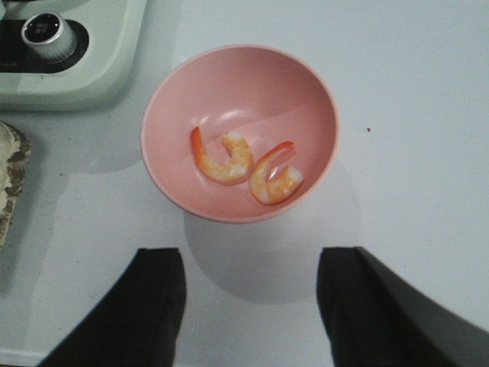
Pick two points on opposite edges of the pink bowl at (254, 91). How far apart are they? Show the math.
Real size ~ 13.5 cm
Edge pixels: (141, 134), (338, 134)
Size in pixels = 338 - 141 = 197 px
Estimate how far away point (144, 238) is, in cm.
29.4
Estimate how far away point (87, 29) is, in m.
0.30
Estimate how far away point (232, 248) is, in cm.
28.6
